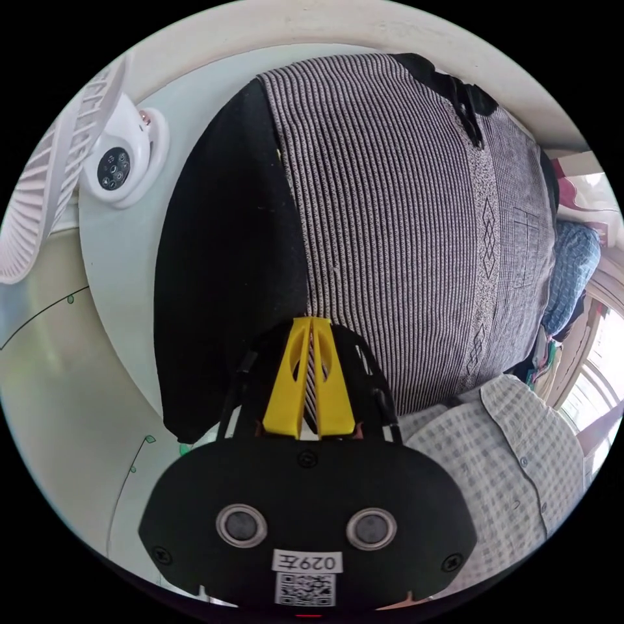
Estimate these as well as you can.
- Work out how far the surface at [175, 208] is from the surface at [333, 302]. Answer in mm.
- 186 millimeters
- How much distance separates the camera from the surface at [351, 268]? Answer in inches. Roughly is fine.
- 6 inches
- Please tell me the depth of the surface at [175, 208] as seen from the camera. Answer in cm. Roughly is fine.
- 12 centimeters
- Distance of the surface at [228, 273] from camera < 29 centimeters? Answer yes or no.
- yes
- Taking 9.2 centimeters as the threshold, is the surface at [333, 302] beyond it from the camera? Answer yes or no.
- yes
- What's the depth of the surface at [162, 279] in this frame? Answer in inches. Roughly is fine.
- 6 inches
